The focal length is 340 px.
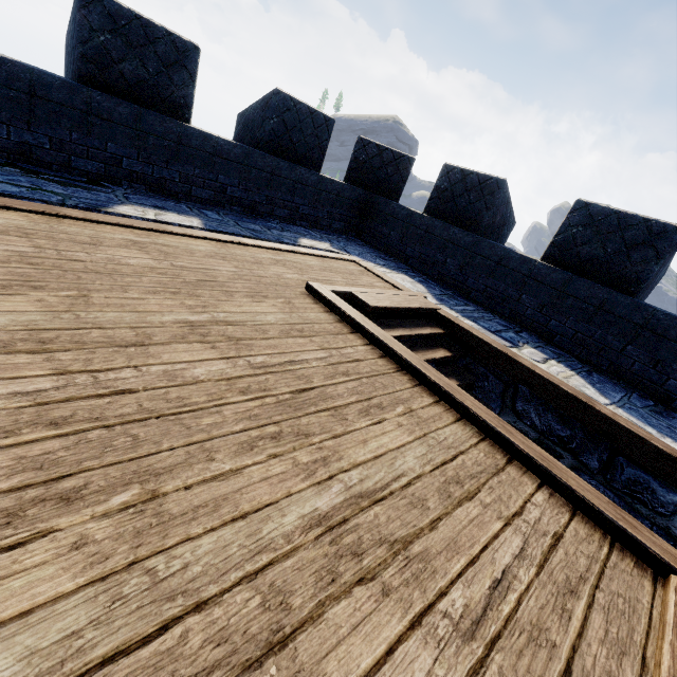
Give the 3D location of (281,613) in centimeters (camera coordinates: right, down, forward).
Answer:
(-16, 79, 98)

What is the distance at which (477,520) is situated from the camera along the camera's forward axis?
1543mm

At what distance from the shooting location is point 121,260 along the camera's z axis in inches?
104

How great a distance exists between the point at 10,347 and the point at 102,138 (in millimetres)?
4161

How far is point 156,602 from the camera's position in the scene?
904 millimetres

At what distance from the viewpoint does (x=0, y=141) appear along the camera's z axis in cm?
384

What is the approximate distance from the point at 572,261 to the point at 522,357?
7.47 feet

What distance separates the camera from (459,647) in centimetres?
106

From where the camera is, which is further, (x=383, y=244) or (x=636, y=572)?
(x=383, y=244)

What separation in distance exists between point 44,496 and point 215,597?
61cm

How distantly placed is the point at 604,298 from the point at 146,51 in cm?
688

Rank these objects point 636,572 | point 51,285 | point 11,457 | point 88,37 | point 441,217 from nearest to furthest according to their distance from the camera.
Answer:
point 11,457
point 636,572
point 51,285
point 88,37
point 441,217

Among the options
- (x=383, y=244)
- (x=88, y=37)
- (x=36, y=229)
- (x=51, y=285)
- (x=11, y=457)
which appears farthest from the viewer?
(x=383, y=244)

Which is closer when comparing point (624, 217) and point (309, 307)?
point (309, 307)

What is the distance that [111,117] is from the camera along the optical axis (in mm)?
4293

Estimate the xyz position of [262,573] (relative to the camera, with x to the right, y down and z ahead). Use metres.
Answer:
(-0.24, 0.73, 1.05)

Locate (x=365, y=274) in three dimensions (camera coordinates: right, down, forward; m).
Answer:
(0.40, -0.95, 5.05)

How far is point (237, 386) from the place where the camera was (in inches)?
70.6

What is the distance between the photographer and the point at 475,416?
2252mm

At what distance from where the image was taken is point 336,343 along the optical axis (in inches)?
105

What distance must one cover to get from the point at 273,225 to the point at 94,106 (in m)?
2.69

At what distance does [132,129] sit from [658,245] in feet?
23.2
